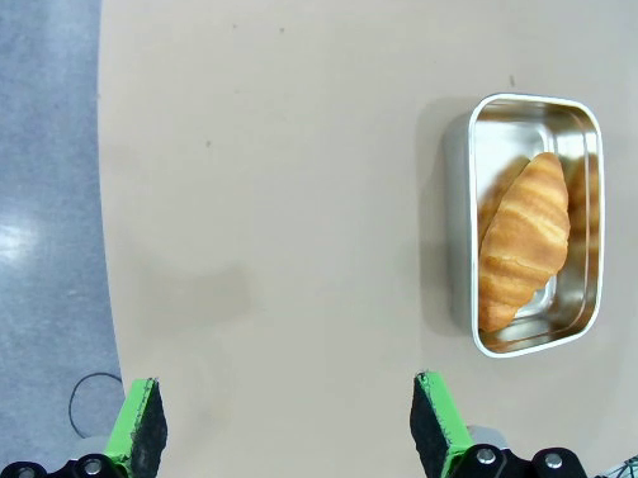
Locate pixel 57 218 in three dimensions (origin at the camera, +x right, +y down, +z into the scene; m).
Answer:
(-0.695, -0.062, 1.092)

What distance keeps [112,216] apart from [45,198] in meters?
0.984

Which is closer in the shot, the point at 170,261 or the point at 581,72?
the point at 170,261

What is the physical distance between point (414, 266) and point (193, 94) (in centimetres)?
20.6

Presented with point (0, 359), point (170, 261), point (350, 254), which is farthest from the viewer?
point (0, 359)

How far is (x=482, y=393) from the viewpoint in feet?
1.236

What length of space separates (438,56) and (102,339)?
1.144 metres

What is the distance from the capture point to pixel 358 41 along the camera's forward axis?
12.52 inches

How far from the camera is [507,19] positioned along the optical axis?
34.1 centimetres

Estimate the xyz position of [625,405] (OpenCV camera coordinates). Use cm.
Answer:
(36.1, 18.7, 42.9)

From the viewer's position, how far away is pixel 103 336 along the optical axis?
114.6cm

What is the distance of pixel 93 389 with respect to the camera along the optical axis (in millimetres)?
1155

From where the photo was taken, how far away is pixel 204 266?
314mm

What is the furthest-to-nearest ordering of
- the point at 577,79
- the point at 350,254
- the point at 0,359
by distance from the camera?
the point at 0,359 → the point at 577,79 → the point at 350,254

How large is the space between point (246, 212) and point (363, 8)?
0.176m

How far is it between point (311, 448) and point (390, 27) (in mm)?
337

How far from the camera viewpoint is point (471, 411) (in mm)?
376

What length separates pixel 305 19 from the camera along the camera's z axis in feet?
1.011

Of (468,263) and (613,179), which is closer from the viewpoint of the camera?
(468,263)

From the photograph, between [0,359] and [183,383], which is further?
[0,359]

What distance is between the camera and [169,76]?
11.55 inches

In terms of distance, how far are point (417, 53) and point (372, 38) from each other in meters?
0.038

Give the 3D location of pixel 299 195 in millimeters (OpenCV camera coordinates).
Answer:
(-13, -30, 323)
